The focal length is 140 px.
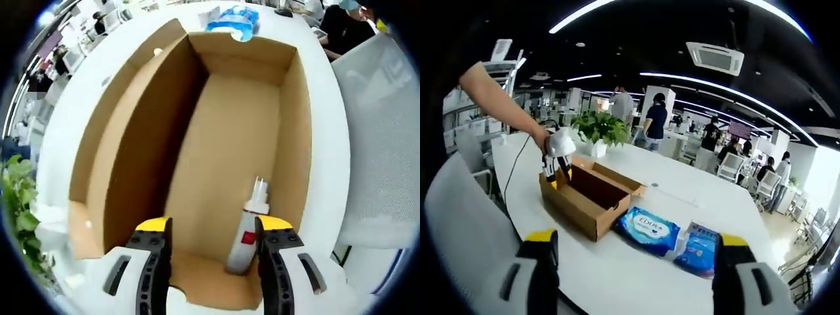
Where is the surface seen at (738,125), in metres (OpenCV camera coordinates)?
(2.445, -1.039, 2.515)

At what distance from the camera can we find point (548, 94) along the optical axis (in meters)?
4.618

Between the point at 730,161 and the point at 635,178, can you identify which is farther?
the point at 730,161

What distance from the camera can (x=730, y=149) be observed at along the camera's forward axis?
2.319 meters

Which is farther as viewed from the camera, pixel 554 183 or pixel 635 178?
pixel 635 178

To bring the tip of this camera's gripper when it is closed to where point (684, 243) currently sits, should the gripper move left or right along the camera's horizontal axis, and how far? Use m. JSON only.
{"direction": "right", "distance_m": 0.115}

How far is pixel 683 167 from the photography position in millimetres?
1065

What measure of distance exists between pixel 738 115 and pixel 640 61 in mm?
4837

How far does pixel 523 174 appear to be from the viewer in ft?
1.650

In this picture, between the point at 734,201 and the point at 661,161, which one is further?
the point at 661,161

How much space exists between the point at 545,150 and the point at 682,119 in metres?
6.365

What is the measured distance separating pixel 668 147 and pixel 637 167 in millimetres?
2691

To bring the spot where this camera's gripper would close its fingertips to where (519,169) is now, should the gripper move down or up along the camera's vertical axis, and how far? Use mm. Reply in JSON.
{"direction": "up", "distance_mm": 53}

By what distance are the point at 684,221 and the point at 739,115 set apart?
6686mm

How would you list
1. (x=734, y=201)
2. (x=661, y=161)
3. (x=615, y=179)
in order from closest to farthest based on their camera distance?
(x=615, y=179) < (x=734, y=201) < (x=661, y=161)

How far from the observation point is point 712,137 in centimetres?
250.0

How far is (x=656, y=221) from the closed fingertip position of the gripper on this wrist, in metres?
0.292

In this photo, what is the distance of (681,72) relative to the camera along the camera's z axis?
10.372 ft

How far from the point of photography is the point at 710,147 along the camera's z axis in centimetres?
259.4

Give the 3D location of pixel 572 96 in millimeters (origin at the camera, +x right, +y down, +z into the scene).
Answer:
(-2878, -3316, 5161)

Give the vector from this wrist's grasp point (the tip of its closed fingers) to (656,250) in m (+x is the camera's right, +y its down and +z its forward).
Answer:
(0.040, 0.155, 0.185)

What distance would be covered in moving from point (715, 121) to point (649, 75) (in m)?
2.782

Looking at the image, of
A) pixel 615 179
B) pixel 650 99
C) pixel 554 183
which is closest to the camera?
pixel 554 183

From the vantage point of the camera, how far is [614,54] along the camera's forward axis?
8.791 ft

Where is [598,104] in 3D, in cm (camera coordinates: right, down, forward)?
(-166.6, -289.1, 555.7)

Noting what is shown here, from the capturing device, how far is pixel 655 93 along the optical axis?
5.276 m

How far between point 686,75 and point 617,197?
169.53 inches
